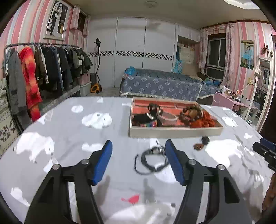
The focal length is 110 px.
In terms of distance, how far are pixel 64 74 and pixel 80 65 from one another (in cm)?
50.9

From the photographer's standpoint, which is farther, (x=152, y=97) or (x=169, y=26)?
(x=169, y=26)

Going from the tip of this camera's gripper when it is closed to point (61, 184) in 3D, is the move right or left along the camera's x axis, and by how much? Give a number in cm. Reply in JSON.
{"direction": "left", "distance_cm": 5.2}

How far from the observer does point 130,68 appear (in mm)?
2770

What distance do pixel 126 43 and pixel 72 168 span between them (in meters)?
3.573

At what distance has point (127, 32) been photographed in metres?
2.630

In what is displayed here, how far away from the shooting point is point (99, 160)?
0.251ft

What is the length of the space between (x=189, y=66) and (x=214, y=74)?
0.990 metres

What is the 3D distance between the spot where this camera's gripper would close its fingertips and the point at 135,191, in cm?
10.4

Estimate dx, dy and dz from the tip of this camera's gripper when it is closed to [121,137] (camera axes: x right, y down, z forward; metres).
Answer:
(-0.045, 0.031, 0.152)

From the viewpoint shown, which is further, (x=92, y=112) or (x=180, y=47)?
(x=180, y=47)

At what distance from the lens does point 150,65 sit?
3.211 metres

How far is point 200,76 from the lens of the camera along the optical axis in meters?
2.929

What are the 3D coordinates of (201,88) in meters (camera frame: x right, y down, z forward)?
(1.078, -0.428, 1.552)

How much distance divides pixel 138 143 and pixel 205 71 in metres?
3.838

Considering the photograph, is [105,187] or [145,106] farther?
[145,106]

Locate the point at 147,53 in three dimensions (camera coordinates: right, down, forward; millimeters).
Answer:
(297, -1906, 3017)

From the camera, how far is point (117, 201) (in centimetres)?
12.8

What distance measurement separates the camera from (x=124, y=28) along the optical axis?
100.50 inches

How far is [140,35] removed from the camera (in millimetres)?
2707

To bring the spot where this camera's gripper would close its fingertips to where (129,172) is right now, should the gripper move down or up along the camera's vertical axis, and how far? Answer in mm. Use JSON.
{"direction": "down", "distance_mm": 82}

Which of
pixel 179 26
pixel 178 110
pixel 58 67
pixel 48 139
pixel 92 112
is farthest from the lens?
pixel 179 26

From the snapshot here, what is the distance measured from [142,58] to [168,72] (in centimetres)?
94.9

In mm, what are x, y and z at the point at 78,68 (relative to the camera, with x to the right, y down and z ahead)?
(-1208, -905, 1788)

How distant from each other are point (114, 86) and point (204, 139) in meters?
3.488

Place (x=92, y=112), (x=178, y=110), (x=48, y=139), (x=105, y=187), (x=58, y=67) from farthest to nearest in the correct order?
1. (x=58, y=67)
2. (x=178, y=110)
3. (x=92, y=112)
4. (x=48, y=139)
5. (x=105, y=187)

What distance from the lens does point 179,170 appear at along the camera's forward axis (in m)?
0.070
